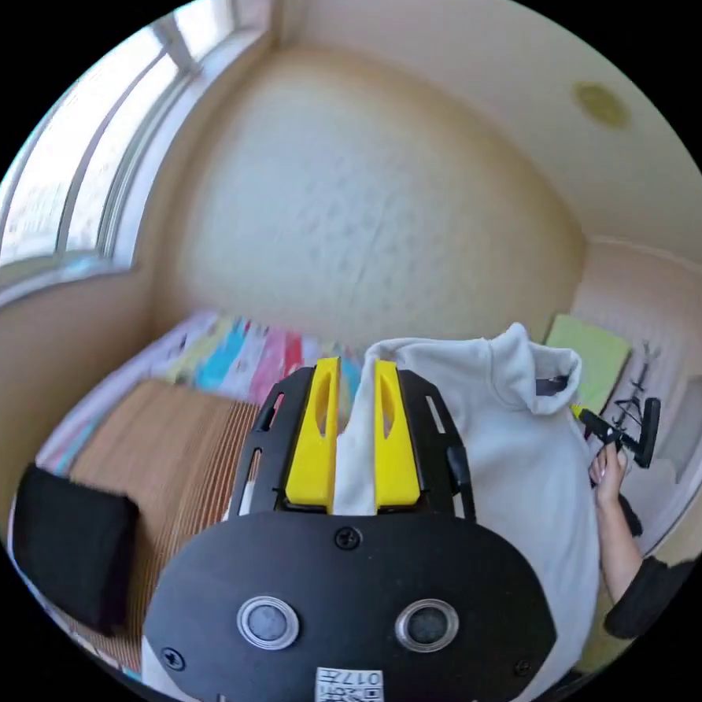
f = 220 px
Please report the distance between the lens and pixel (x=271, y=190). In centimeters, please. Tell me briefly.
The camera is 99.9 cm from pixel (x=271, y=190).
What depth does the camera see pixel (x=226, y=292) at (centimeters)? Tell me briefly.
It's roughly 114.9 cm from the lens.
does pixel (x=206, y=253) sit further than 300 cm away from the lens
No.
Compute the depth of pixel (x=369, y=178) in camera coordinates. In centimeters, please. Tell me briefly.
I'd estimate 107.5 cm.
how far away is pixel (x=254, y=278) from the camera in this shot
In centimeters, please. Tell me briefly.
Roughly 116.0 cm from the viewpoint.
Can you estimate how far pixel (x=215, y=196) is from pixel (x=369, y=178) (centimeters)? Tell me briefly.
Just about 87.4 cm.
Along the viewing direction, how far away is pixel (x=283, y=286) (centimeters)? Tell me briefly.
I'd say 121.4 cm.
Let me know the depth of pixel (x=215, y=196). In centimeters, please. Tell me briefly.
I'd say 93.0 cm.
